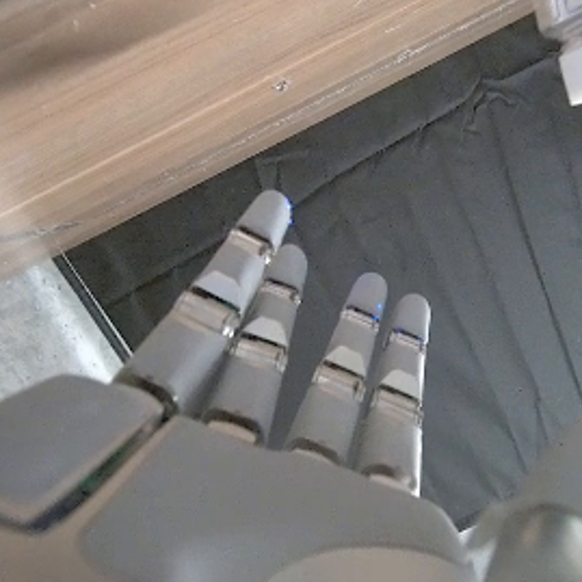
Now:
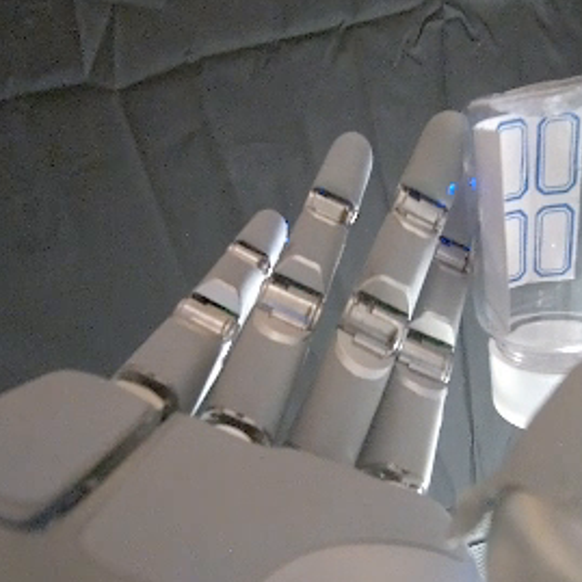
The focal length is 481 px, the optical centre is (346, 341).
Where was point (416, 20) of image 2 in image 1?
[469, 108]
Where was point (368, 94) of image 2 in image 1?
[445, 165]
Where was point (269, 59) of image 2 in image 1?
[376, 164]
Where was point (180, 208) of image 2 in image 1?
[333, 276]
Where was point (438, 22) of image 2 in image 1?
[484, 104]
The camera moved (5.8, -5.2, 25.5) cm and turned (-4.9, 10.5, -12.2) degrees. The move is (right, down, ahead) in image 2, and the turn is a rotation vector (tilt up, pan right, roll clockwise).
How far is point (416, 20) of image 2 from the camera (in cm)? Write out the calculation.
Match in image 1: (469, 108)
Lens distortion: small, but non-square pixels can throw off triangulation
Depth by eye ≈ 57.7 cm
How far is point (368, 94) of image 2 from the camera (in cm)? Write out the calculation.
Match in image 1: (445, 165)
Lens distortion: small, but non-square pixels can throw off triangulation
Depth by eye ≈ 59.9 cm
